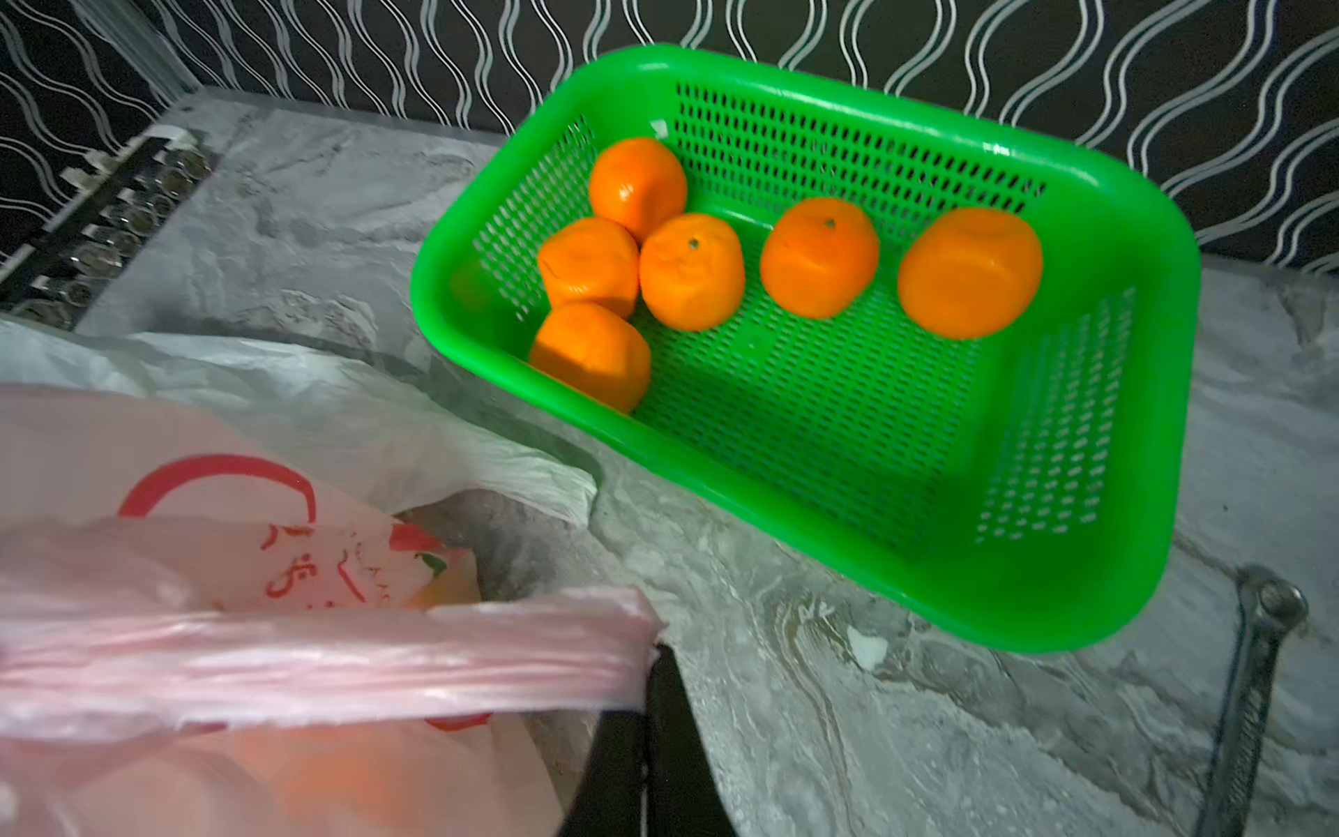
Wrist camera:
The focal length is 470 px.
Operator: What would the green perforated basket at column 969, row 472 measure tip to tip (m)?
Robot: 0.39 metres.
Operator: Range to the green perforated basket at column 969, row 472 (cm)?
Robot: 29 centimetres.
